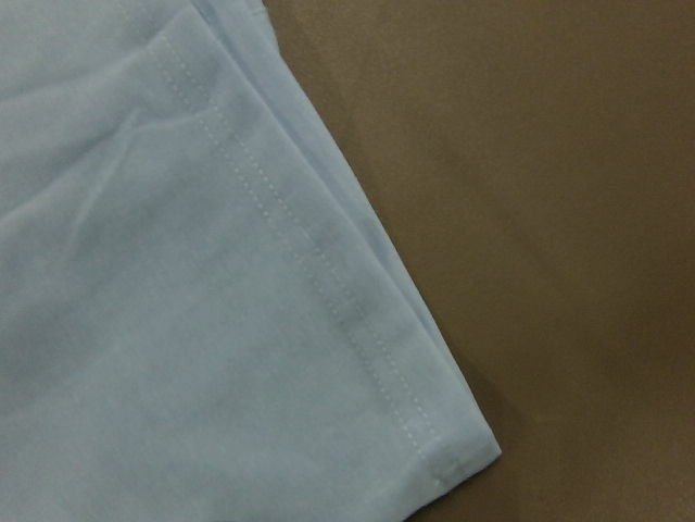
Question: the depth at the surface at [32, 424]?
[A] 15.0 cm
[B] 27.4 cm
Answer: A

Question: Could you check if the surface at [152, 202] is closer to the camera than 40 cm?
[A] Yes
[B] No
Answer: A

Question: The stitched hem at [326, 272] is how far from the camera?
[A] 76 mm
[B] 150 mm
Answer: B

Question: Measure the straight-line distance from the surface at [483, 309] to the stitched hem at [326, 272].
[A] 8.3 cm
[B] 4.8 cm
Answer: B

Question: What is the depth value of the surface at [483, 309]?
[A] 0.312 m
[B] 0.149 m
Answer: B

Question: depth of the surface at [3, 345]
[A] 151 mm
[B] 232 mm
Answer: A

